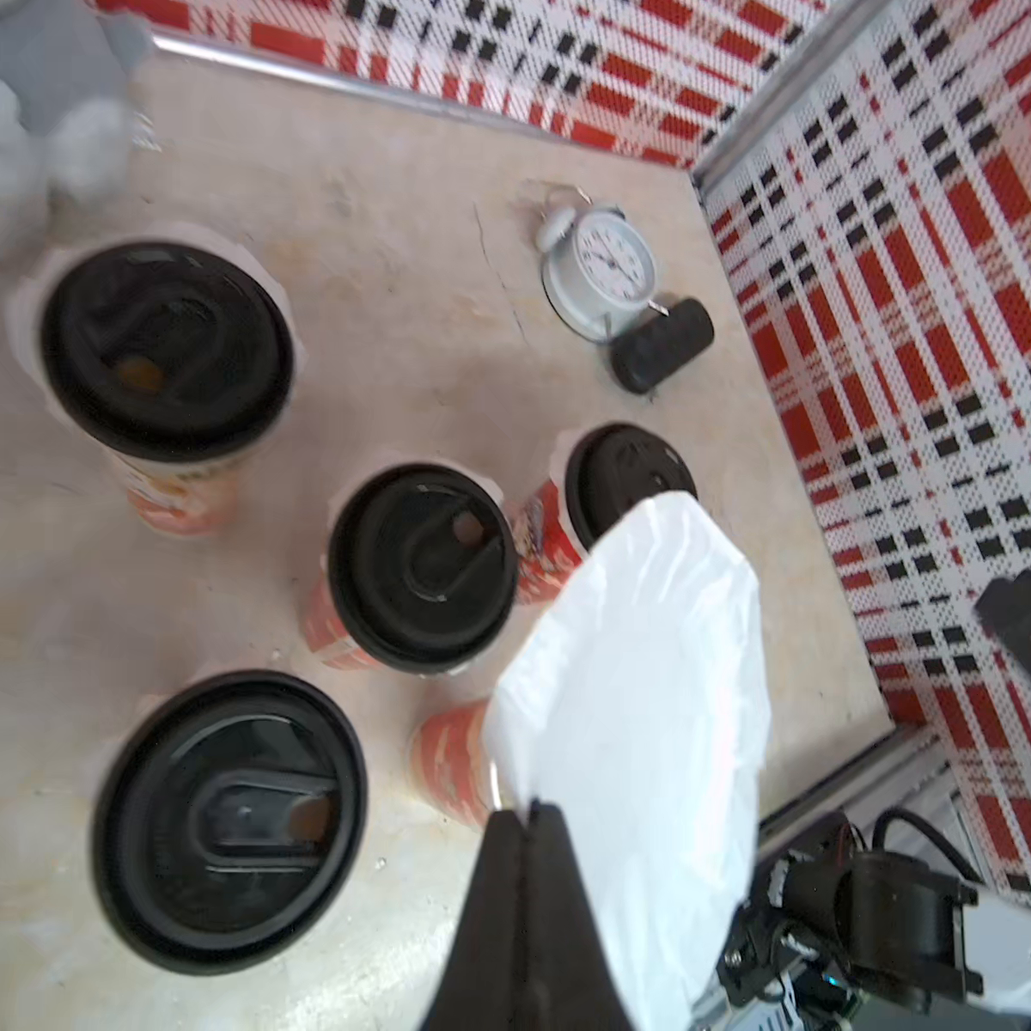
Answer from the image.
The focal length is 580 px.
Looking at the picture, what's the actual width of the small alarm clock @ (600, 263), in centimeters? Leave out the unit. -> 12.1
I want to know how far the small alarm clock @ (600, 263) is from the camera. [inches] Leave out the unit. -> 22.8
